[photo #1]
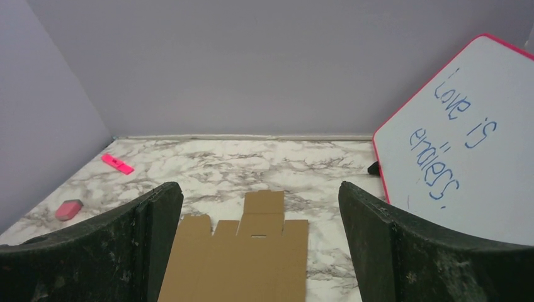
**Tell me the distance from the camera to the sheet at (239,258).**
about 49.4 cm

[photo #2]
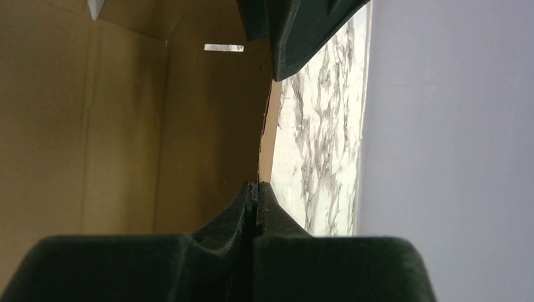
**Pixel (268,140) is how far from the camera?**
about 17.2 cm

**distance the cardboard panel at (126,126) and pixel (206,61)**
about 7.1 cm

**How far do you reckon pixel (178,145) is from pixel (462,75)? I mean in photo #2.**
about 49.8 cm

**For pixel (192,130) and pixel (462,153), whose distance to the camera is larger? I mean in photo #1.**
pixel (192,130)

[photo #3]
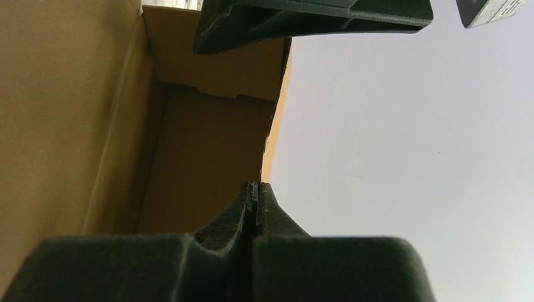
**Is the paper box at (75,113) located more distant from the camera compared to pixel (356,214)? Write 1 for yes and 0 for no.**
0

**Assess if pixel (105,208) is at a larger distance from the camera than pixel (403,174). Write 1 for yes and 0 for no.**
0

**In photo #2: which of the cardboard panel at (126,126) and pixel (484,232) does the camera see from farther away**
pixel (484,232)

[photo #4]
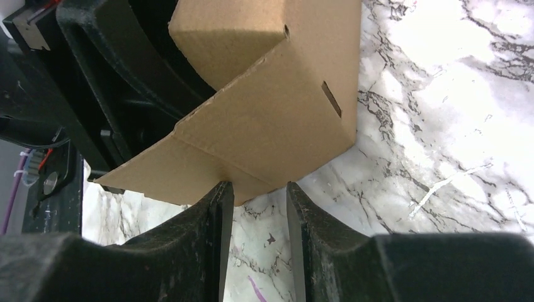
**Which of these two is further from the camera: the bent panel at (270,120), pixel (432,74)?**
pixel (432,74)

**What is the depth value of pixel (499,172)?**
about 12.3 cm

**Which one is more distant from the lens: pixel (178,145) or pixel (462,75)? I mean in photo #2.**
pixel (462,75)

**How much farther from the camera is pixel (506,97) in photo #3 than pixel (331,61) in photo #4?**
46.7 cm

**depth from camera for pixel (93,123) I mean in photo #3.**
about 13.6 cm

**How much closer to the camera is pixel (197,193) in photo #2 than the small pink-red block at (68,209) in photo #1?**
47.0 cm

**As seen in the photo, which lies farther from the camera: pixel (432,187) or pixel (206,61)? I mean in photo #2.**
pixel (432,187)

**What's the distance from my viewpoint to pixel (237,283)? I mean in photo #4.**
about 17.3 cm

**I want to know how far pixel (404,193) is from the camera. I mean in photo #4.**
about 14.1 cm

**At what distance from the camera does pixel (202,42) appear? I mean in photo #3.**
about 14.4 cm

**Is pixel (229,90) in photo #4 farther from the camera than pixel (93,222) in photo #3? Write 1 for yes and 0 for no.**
0

